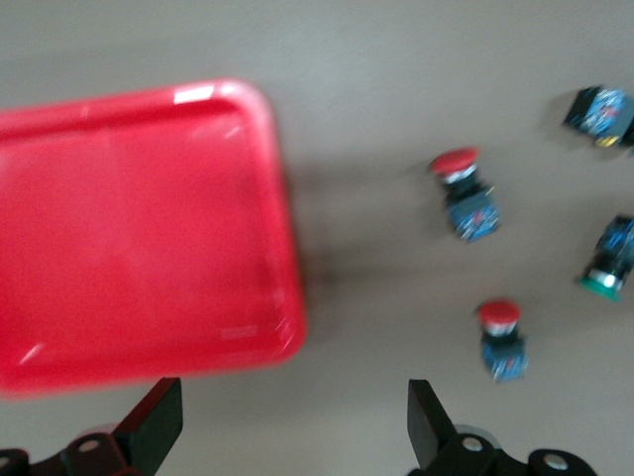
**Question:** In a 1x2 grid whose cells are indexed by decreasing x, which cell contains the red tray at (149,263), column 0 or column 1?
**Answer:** column 1

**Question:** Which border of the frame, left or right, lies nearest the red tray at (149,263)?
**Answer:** left

